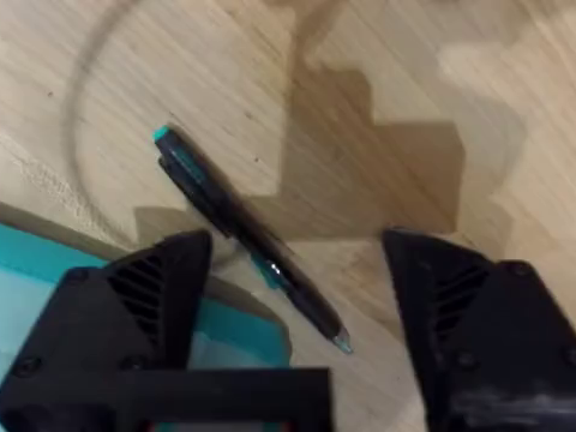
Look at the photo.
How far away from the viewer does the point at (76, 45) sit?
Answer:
0.169 m
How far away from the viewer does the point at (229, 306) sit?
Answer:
0.224 m
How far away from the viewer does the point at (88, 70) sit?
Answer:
0.173 m
